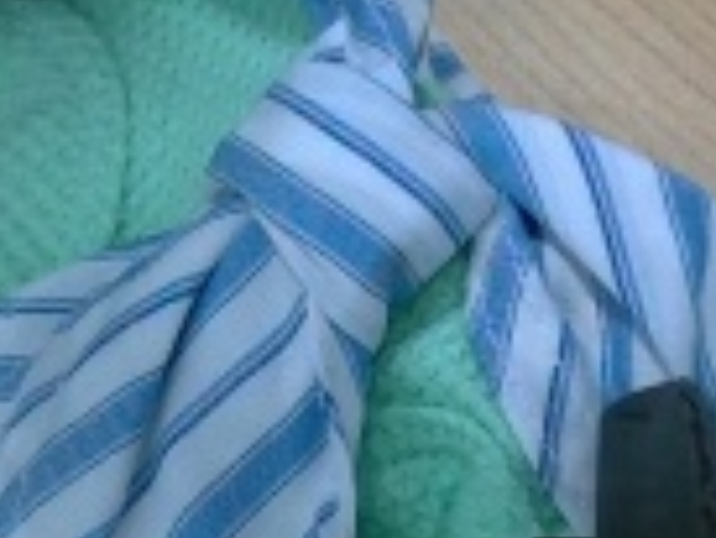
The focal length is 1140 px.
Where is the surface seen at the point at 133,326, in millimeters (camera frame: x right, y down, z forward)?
(-16, 5, 92)

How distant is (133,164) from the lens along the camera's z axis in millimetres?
110

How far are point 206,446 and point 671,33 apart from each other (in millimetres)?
74

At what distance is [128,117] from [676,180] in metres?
0.051

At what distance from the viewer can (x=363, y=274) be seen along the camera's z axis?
0.092 metres

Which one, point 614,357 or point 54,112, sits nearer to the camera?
point 614,357

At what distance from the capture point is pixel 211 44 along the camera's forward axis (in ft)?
0.376

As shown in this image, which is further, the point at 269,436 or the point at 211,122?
the point at 211,122

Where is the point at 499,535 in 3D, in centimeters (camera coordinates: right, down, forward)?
(1.1, 2.1, 8.8)

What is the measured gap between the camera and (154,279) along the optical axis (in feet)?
0.304

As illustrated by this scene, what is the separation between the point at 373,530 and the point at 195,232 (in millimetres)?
27

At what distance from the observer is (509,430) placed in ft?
0.292

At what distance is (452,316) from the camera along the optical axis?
3.69 inches

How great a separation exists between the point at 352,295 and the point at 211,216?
1.2 centimetres

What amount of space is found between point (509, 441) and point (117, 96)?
0.049 meters

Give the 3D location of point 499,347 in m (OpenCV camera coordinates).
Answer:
(0.011, 0.006, 0.090)

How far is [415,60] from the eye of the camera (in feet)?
0.326

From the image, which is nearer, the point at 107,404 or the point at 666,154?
the point at 107,404

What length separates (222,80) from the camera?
112mm

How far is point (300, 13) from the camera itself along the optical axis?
0.113 m

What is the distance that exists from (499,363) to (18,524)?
37mm
